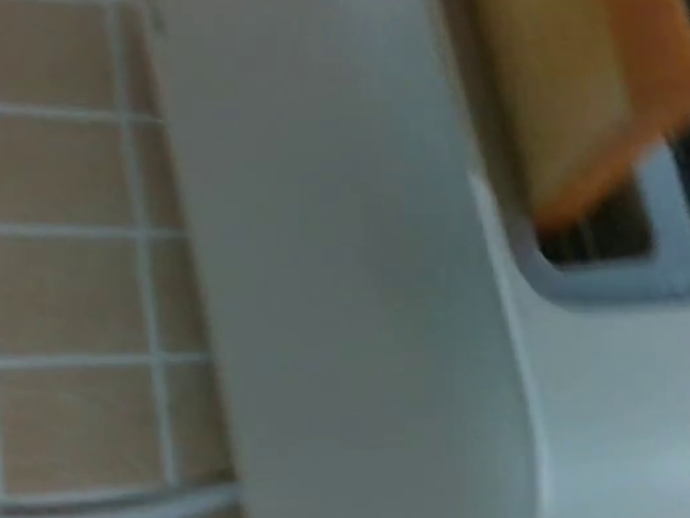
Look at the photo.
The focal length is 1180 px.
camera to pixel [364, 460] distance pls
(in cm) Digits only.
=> 25.6
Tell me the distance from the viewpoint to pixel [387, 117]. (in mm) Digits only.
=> 244
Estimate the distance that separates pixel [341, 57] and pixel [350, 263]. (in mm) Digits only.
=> 43
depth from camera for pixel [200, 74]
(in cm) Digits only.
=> 32.6
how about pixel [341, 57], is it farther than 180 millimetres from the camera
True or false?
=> true
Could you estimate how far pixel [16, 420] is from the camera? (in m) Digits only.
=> 0.345
